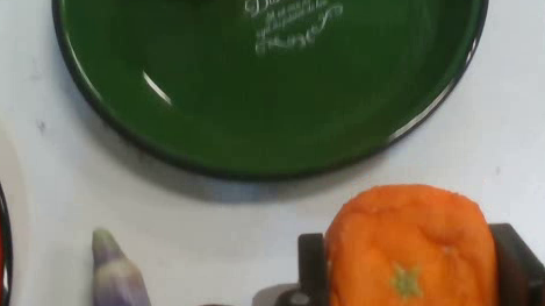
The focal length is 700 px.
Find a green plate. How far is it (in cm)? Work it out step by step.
Location: (286, 69)
Edges: (55, 23), (482, 23)
Size in the image = 482 - 55 = 427 px
Actual size ~ 21.6 cm
Depth = focal length * actual size / size in the image = 700 * 21.6 / 427 = 35.4 cm
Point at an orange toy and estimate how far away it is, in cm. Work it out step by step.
Location: (410, 249)
Edges: (330, 284), (496, 278)
Size in the image = sqrt((496 - 330)**2 + (284 - 278)**2) = 166 px
Actual size ~ 3.9 cm
Depth = focal length * actual size / size in the image = 700 * 3.9 / 166 = 16.4 cm
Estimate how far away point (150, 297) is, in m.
0.34
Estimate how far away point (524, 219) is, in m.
0.35
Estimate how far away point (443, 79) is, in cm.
34.6
